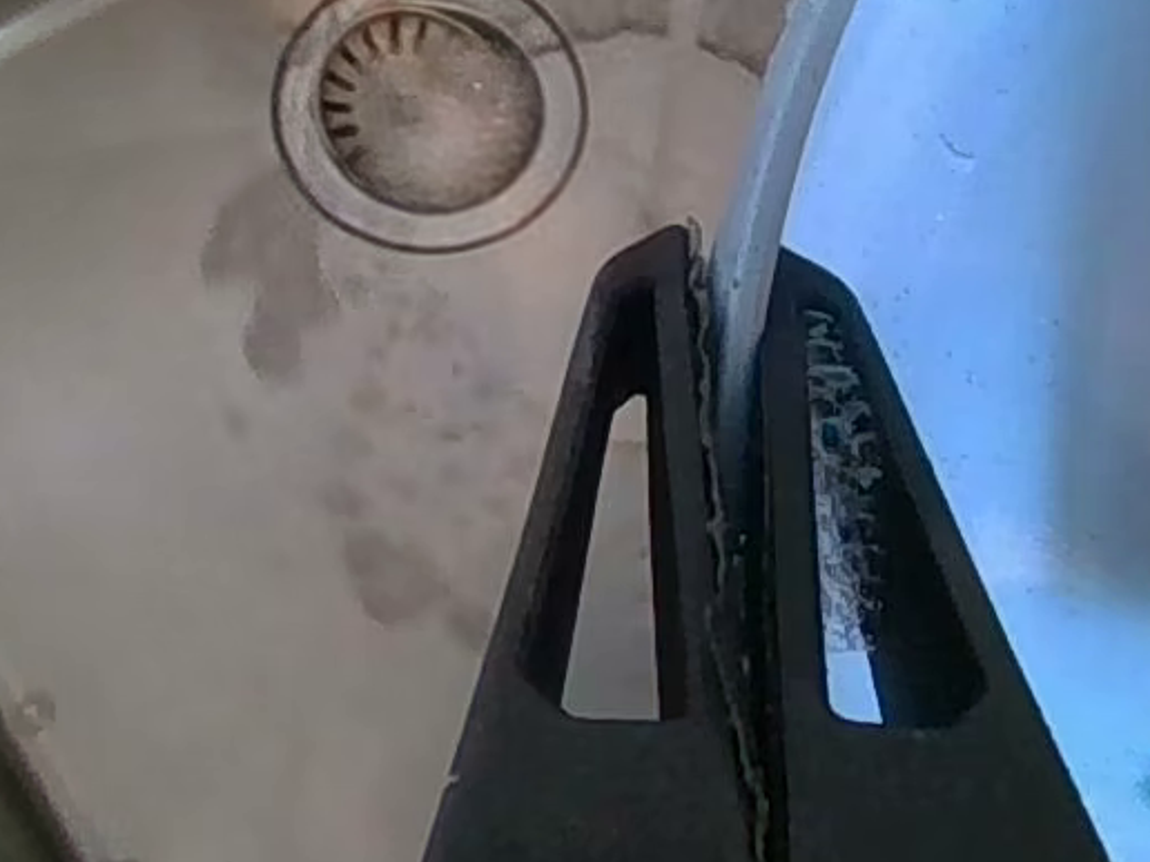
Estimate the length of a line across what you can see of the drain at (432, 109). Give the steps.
Physical span ≈ 11.6 cm
Opposite edges: (275, 109), (585, 109)
Span in the image = 585 - 275 = 310 px
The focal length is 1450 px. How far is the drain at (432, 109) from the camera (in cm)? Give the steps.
Distance from the camera = focal length * physical span / span in the image = 1450 * 11.6 / 310 = 54.3 cm
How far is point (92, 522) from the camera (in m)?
0.490
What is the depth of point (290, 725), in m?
0.476
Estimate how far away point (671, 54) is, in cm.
55.5
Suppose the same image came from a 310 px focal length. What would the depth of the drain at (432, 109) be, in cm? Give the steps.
Distance from the camera = focal length * physical span / span in the image = 310 * 11.6 / 310 = 11.6 cm
